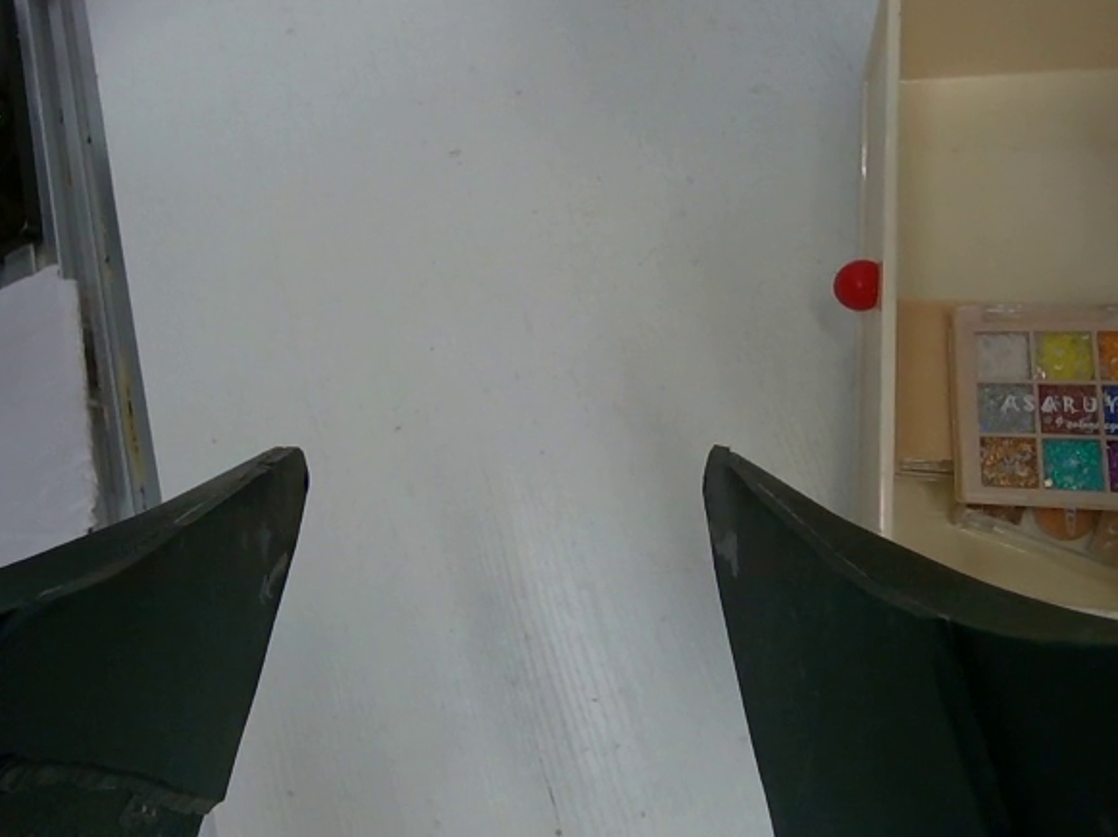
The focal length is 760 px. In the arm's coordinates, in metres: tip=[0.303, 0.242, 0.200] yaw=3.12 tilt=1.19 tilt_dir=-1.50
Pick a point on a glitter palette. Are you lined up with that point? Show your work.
Glitter palette: pixel (1049, 380)
Spot straight below the gripper: (622, 545)
Error right in the picture ≈ 0.156 m
Error up in the picture ≈ 0.049 m
Picture right, in the arm's axes = (cos(yaw), sin(yaw)) = (cos(3.12), sin(3.12)) = (-1.000, 0.022)
Picture up, in the arm's axes = (-sin(yaw), cos(yaw)) = (-0.022, -1.000)
Move = error right × picture right + error up × picture up = 0.156 × (-1.000, 0.022) + 0.049 × (-0.022, -1.000) = (-0.157, -0.046) m
Target = tip + move = (0.303, 0.242) + (-0.157, -0.046) = (0.146, 0.196) m
Length of the move = √((-0.157)² + (-0.046)²) = 0.164 m
Lined up (within 0.02 m)? 0.164 ≥ 0.02, so no
